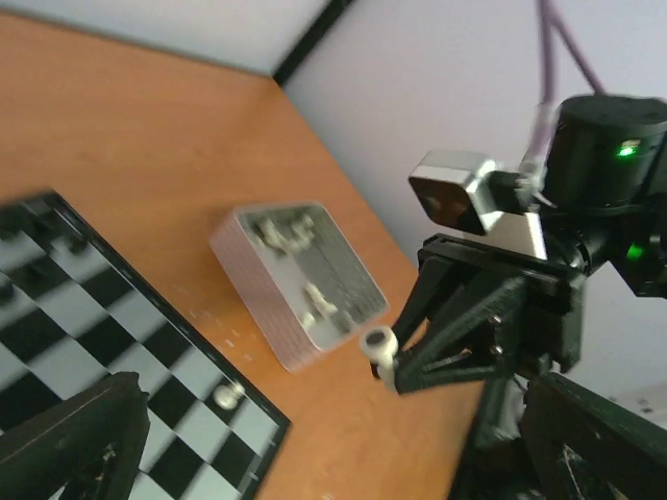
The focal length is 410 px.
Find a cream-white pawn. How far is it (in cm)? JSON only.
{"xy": [227, 395], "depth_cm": 32.3}
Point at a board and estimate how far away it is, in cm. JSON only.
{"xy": [81, 320], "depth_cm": 28.2}
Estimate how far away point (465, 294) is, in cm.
22.0
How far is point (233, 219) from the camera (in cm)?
41.2
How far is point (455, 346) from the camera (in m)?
0.247
